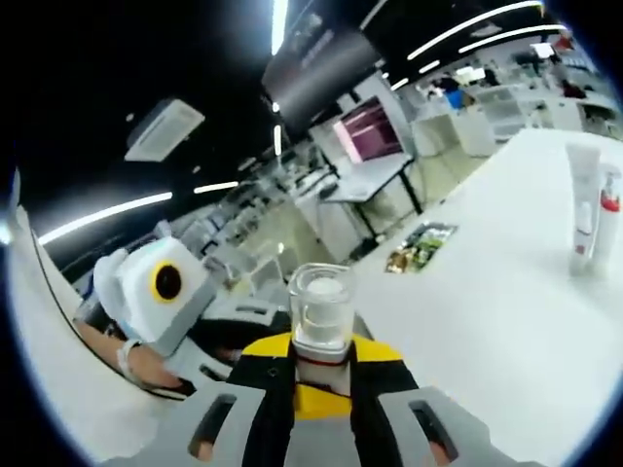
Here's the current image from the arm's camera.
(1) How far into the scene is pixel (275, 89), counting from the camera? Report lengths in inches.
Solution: 28.1
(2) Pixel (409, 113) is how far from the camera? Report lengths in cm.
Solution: 315.1
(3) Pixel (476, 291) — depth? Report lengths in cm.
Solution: 25.9
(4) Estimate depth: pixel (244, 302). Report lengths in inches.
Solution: 5.9
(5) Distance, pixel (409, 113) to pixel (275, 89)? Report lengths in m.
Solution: 3.557
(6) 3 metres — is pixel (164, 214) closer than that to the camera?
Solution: no
